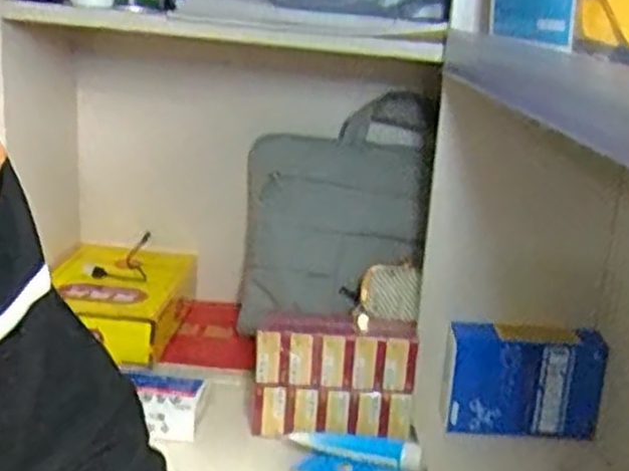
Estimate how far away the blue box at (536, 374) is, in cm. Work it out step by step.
Opposite edges: (445, 380), (604, 380)
True span ≈ 16.9 cm
Apparent span = 604 − 445 = 159 px
Focal length ≈ 770 px
Distance from the camera = focal length × true span ÷ apparent span = 770 × 16.9 ÷ 159 = 81.8 cm
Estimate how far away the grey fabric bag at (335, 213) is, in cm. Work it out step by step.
Opposite edges: (429, 99), (239, 333)
True span ≈ 36.2 cm
Apparent span = √((429 − 239)² + (333 − 99)²) = 301 px
Distance from the camera = focal length × true span ÷ apparent span = 770 × 36.2 ÷ 301 = 92.6 cm
